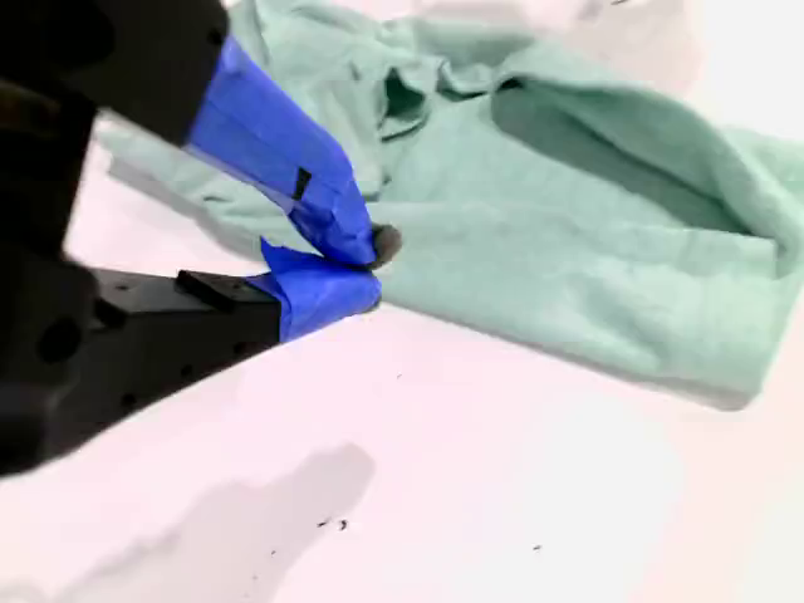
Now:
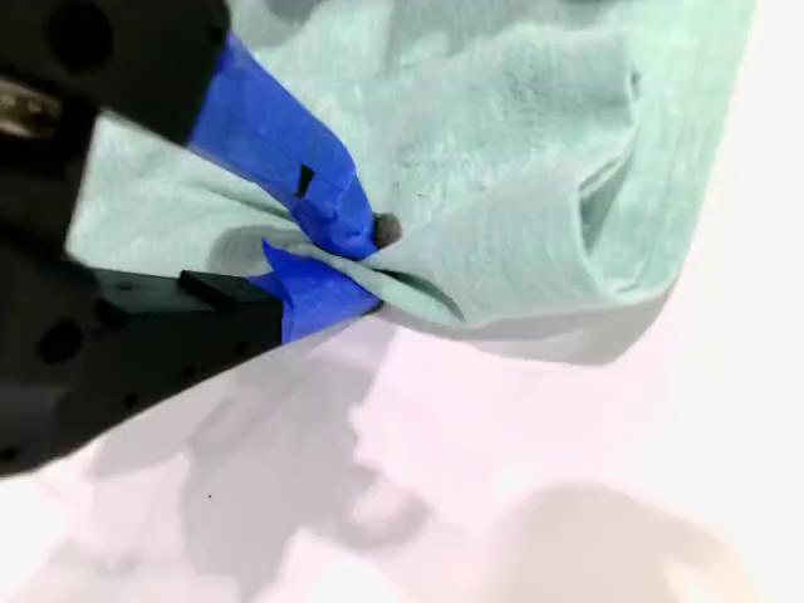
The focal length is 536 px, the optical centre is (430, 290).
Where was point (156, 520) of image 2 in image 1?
[355, 447]
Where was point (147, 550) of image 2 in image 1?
[343, 469]
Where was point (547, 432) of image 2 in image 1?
[689, 423]
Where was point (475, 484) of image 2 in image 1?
[636, 450]
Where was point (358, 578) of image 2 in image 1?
[541, 505]
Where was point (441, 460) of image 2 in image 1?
[611, 431]
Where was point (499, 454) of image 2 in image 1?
[655, 432]
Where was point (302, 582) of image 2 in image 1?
[492, 504]
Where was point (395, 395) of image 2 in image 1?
[576, 383]
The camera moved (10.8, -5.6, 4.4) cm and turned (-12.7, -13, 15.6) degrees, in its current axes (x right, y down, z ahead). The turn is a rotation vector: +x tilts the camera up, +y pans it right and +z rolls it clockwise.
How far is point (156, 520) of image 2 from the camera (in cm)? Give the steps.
In image 1: (355, 447)
Lens distortion: too large to triangulate
Estimated depth ≈ 15.8 cm
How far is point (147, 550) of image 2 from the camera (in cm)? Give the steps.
In image 1: (343, 469)
Lens distortion: too large to triangulate
Estimated depth ≈ 15.7 cm
